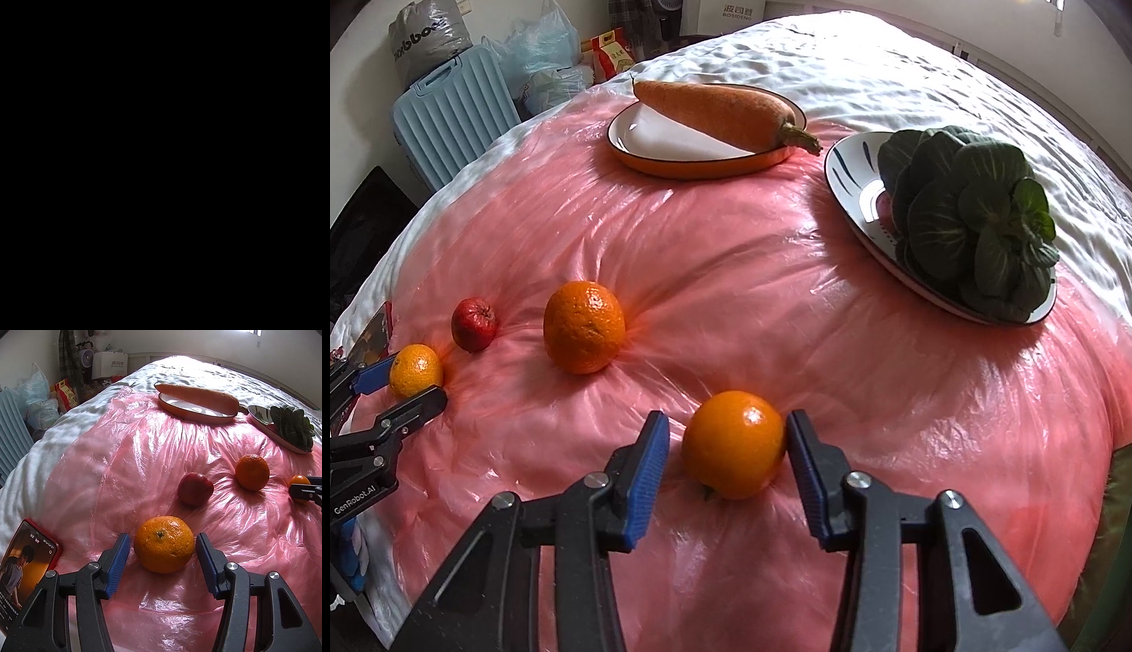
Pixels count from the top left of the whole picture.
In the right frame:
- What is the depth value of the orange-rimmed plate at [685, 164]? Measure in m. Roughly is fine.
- It's 0.20 m away.
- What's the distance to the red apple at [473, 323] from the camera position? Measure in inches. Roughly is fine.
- About 6 in from the camera.
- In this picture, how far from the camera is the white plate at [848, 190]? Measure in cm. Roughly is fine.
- The white plate at [848, 190] sits about 19 cm away.
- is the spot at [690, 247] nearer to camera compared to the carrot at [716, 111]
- Yes
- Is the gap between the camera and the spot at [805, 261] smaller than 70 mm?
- No
